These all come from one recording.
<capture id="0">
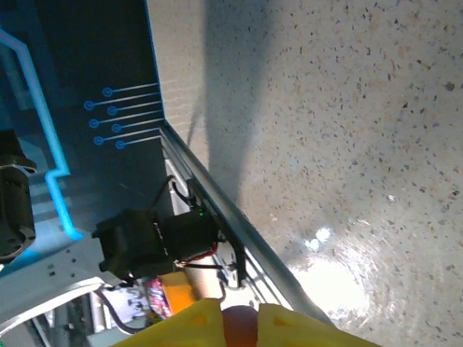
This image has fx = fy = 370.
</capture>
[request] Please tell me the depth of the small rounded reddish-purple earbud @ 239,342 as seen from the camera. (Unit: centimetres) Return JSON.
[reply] {"value_cm": 8.5}
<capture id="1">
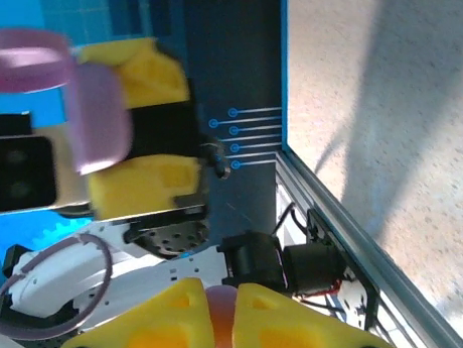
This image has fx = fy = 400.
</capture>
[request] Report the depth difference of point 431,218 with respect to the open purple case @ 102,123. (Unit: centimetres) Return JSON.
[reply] {"value_cm": 19.2}
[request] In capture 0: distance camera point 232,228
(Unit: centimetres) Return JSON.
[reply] {"value_cm": 45.4}
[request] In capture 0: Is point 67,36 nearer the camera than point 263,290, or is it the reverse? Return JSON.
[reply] {"value": "point 263,290"}
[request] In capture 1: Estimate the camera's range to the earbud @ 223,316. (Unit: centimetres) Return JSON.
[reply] {"value_cm": 8.0}
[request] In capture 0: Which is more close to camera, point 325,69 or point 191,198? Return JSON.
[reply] {"value": "point 325,69"}
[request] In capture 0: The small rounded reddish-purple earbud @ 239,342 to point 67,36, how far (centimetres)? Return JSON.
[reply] {"value_cm": 68.0}
